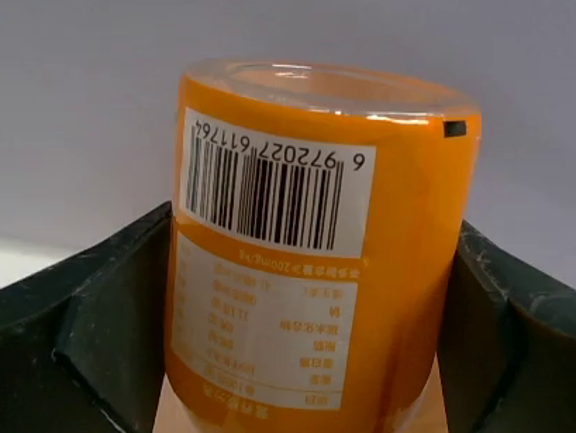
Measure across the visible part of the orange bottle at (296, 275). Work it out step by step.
Actual size ≈ 5.2 cm
Edges: (170, 268), (446, 285)
Apparent size = √((446 − 170)² + (285 − 268)²) = 277 px
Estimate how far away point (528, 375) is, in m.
0.065
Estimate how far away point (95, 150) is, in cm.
40.8
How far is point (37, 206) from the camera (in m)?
0.444
